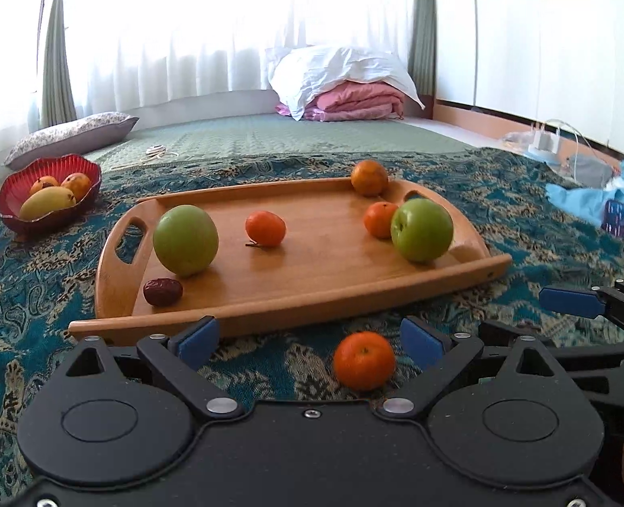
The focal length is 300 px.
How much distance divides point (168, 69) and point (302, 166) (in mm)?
1375

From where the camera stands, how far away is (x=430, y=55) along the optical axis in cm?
147.4

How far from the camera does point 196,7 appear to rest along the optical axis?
3.774 ft

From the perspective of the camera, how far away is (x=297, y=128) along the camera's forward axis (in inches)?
42.73

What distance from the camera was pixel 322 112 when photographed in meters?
1.284

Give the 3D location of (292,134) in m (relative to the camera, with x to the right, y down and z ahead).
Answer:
(-0.067, -0.406, 0.972)

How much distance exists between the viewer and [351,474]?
42mm

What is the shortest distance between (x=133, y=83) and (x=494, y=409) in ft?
6.205

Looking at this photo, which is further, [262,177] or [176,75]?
[176,75]

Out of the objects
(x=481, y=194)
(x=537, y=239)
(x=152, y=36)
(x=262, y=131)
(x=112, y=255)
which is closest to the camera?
(x=112, y=255)

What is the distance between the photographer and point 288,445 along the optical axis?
5.0 centimetres

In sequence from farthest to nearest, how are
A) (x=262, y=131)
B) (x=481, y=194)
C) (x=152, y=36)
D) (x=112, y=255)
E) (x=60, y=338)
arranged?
(x=152, y=36)
(x=262, y=131)
(x=481, y=194)
(x=112, y=255)
(x=60, y=338)

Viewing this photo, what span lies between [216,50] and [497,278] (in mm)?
1724

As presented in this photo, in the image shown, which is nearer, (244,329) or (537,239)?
(244,329)

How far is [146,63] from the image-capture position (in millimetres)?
1242

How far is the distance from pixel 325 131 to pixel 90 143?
102.0cm

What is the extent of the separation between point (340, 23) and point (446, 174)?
1.496 metres

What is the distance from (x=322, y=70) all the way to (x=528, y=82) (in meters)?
0.975

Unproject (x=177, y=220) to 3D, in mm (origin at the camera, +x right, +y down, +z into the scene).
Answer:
(-108, -26, 225)

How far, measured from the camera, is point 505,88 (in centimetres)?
103.0

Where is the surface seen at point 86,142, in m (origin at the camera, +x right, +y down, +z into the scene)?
(-0.981, -0.475, 0.970)

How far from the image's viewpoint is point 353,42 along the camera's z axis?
149.4 cm

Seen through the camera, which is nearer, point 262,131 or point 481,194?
point 481,194
